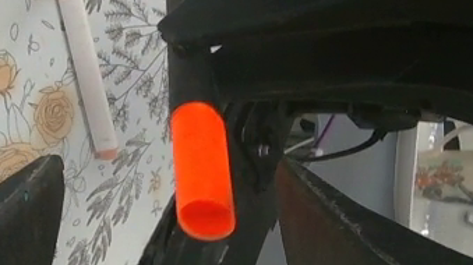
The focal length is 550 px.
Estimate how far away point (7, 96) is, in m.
0.26
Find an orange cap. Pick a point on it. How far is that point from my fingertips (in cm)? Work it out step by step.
Where the fingertips would meet: at (168, 169), depth ~ 14.9 cm
Orange cap: at (204, 191), depth ~ 14.9 cm
Forward = object depth - fingertip depth = 14.9 - 14.9 = 0.0 cm
Right of the fingertips ~ 1.0 cm
Down from the fingertips ~ 0.6 cm
Distance = sqrt(forward**2 + right**2 + down**2) = sqrt(0.0**2 + 1.0**2 + 0.6**2) = 1.2 cm
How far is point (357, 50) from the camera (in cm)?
18.3
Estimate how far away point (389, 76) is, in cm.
17.6
